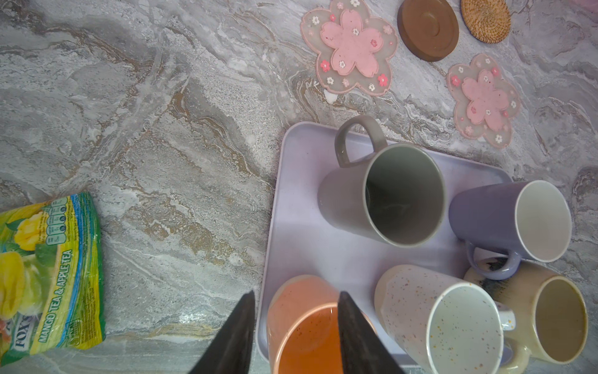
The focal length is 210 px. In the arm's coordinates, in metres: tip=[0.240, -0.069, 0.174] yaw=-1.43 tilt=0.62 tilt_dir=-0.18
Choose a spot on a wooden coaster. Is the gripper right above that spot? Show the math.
Wooden coaster: at (426, 18)
Going straight down, the gripper lands at: (263, 245)
Error right in the picture ≈ 0.253 m
Error up in the picture ≈ 0.326 m
Picture right, in the arm's axes = (cos(yaw), sin(yaw)) = (cos(-1.43), sin(-1.43)) = (0.140, -0.990)
Picture up, in the arm's axes = (-sin(yaw), cos(yaw)) = (0.990, 0.140)
Move = error right × picture right + error up × picture up = 0.253 × (0.140, -0.990) + 0.326 × (0.990, 0.140) = (0.358, -0.205) m
New position = tip + move = (0.240, -0.069) + (0.358, -0.205) = (0.598, -0.274) m
Distance to move = √(0.358² + (-0.205)²) = 0.413 m
Lined up (within 0.02 m)? 0.413 ≥ 0.02, so no
